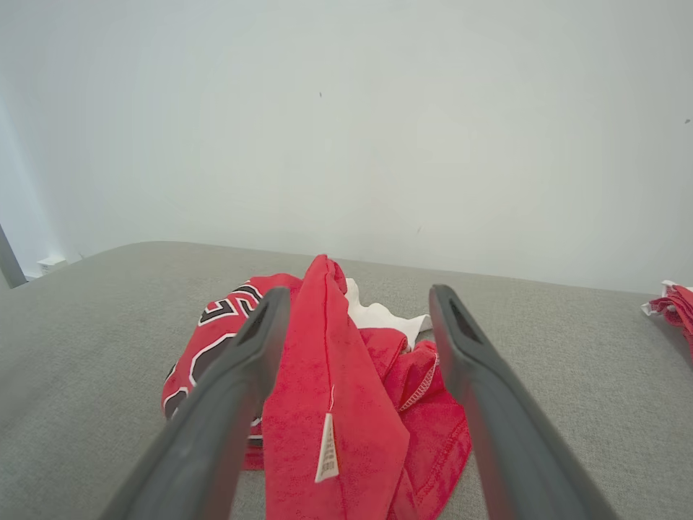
For this image, determine the depth of pixel (654, 453). Use inches.
Answer:
Depth: 8.0 inches.
Which is at less depth: pixel (367, 63) or pixel (143, 361)?
Answer:
Pixel (143, 361) is in front.
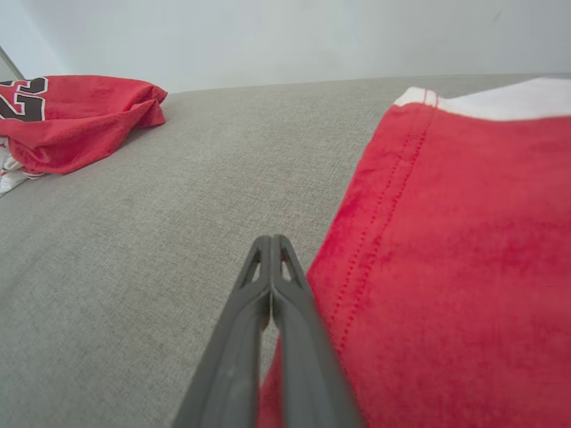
For this image, determine the depth of pixel (228, 271). Use inches.
Answer:
Depth: 5.9 inches.
Which is at less depth: pixel (397, 65) or pixel (96, 18)?
Answer:
Pixel (397, 65) is in front.
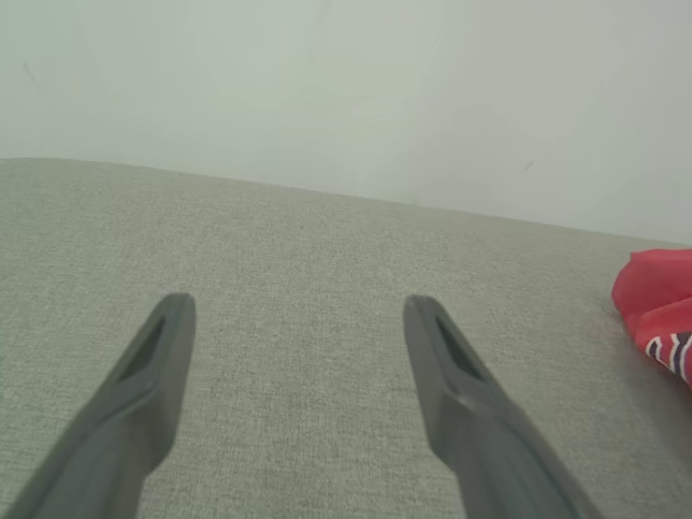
For this image, determine the depth of pixel (369, 169). Use inches.
Answer:
Depth: 25.0 inches.
